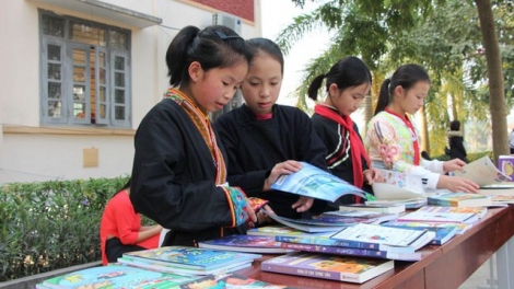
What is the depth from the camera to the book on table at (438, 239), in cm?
135.7
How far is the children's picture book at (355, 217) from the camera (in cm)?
159.5
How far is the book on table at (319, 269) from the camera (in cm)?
100.6
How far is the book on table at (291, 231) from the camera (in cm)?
138.3
